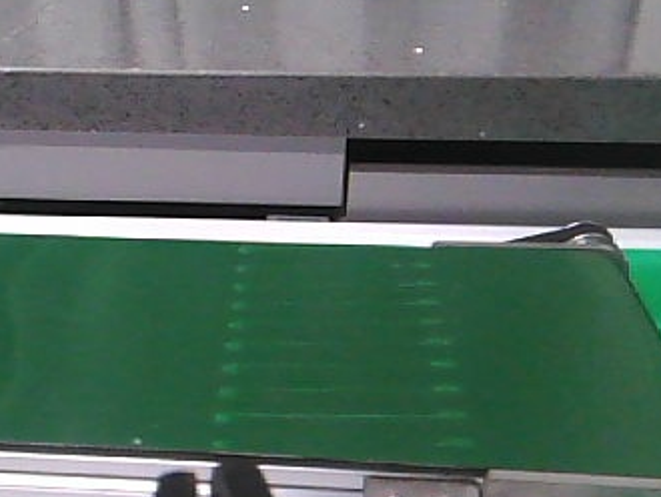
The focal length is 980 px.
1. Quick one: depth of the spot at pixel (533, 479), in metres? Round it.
From where the picture was taken, the spot at pixel (533, 479) is about 0.29 metres away.
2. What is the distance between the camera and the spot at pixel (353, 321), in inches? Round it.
The distance from the camera to the spot at pixel (353, 321) is 15 inches.
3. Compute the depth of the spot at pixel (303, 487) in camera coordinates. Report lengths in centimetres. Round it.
The distance from the camera to the spot at pixel (303, 487) is 30 centimetres.
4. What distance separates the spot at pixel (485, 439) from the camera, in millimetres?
Looking through the camera, the spot at pixel (485, 439) is about 310 millimetres away.
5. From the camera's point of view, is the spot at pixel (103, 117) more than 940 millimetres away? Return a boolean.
false
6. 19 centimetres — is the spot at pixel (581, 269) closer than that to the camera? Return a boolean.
false
